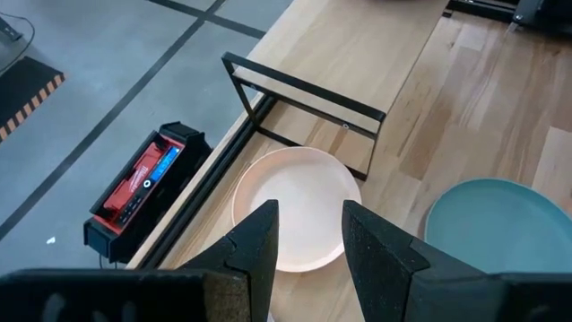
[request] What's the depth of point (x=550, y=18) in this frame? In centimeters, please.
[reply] Around 50.5 centimeters
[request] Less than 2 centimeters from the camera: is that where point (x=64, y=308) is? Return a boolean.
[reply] False
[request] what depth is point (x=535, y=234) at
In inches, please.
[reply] Around 14.6 inches
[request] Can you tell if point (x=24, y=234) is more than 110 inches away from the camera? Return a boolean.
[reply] False
